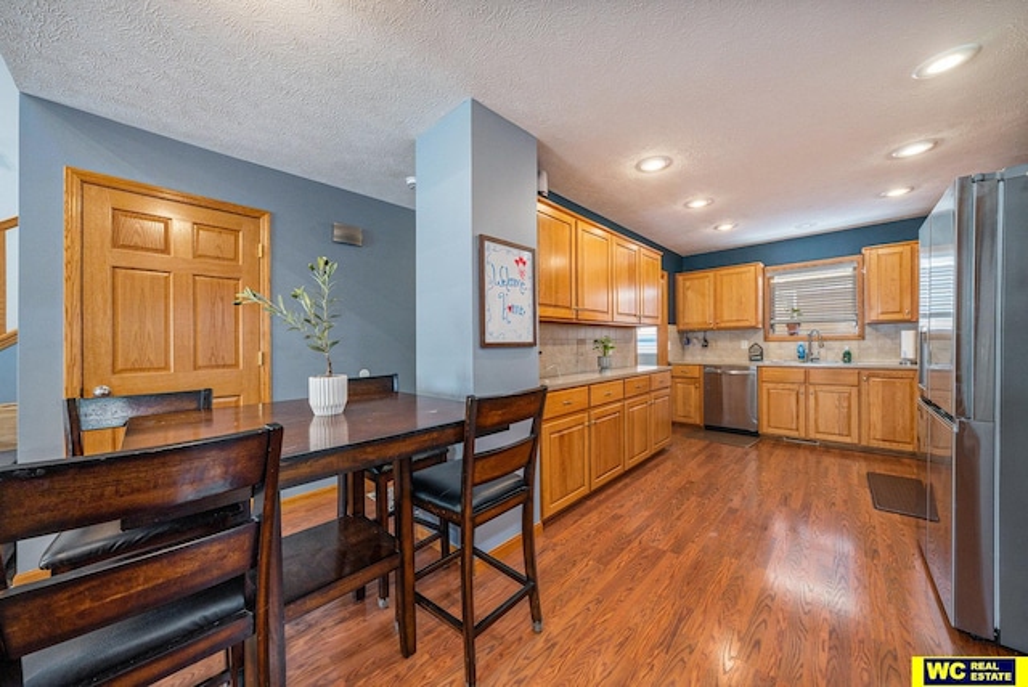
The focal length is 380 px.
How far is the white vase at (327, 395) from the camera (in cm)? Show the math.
Opposite edges: (327, 374), (327, 417)
Actual span ≈ 17.7 cm
Apparent span = 417 - 374 = 43 px
Depth = focal length · actual span / apparent span = 380 · 17.7 / 43 = 156.4 cm
